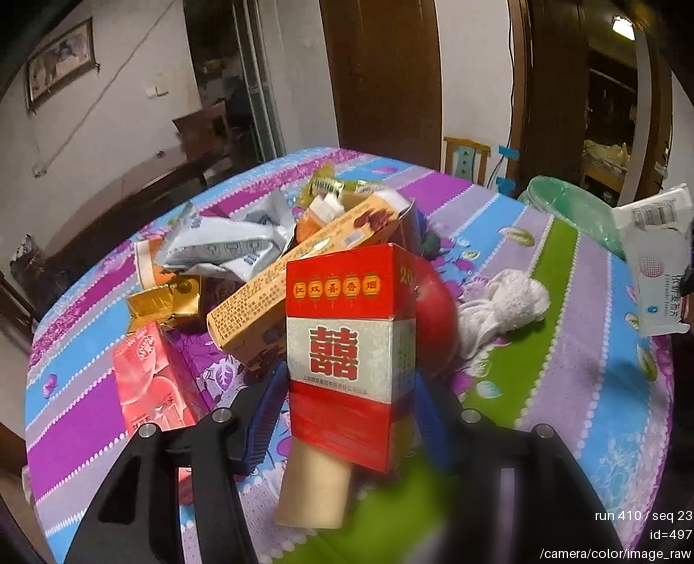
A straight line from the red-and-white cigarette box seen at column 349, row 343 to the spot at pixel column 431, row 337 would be 5.5 cm long.
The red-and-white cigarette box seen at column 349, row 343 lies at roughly 9.5 cm from the camera.
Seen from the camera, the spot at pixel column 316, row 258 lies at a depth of 10.6 cm.
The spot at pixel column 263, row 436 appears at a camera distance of 7.7 cm.
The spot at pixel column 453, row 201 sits 32.6 cm from the camera.
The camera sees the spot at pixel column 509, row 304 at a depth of 16.4 cm.
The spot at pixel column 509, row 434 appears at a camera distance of 6.6 cm.
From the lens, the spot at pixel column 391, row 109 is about 155.2 cm away.
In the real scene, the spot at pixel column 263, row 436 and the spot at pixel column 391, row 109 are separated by 204.5 cm, point to point.
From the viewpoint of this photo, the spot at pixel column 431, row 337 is 13.0 cm away.
